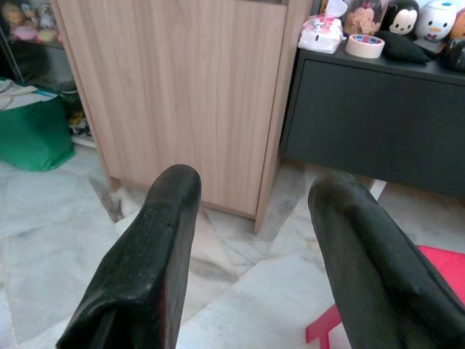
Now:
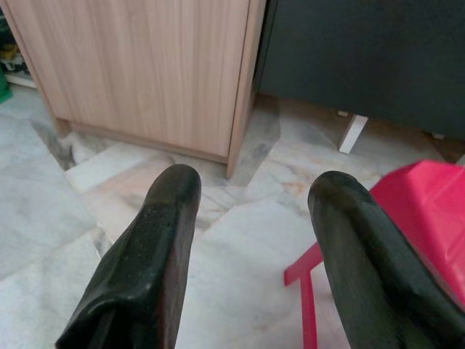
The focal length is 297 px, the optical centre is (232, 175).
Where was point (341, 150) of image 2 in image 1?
hidden
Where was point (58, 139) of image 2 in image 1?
[110, 193]
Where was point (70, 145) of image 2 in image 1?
[119, 199]
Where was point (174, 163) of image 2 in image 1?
[207, 217]
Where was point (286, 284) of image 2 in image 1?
[307, 342]
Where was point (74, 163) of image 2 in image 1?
[122, 216]
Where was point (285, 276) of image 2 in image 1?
[306, 334]
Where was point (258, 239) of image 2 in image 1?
[282, 294]
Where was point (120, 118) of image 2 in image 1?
hidden
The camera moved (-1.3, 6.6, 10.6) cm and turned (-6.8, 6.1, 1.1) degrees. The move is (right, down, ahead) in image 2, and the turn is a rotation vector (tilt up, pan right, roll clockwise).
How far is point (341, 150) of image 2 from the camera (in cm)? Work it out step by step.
Same point in image 1: hidden, so can't triangulate
Depth by eye ≈ 106.7 cm
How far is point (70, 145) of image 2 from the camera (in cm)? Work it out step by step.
Same point in image 1: (119, 199)
Lens distortion: small
Corrected for the turn = (119, 199) rotated by (6.8, -6.1, -1.1) degrees = (82, 167)
Shift in y = 167 − 145 = 22 px
Pixels from centre = 167 − 175 = -8 px
Depth = (focal length × move down − pixels from centre × move ahead) ÷ shift = (297 × 6.6 − (-8) × 10.6) ÷ 22 = (1960.2 − (-84.8)) ÷ 22 = 2045 ÷ 22 = 93.0 cm
